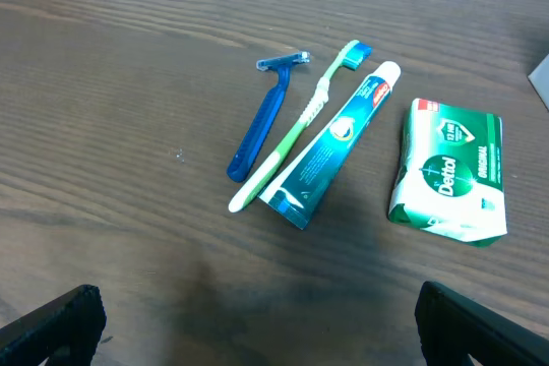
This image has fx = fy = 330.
* **lateral and vertical gripper move to the blue razor at pixel [280, 64]:** 0.9 inches right, 1.6 inches up
* **gripper tip distance to the toothpaste tube at pixel [293, 193]:** 4.3 inches
* **L/R of the green-and-white toothbrush at pixel [356, 51] w.r.t. gripper:** Right
* **the green-and-white toothbrush at pixel [356, 51] above/below tool axis (wrist cam):** 2.0 inches up
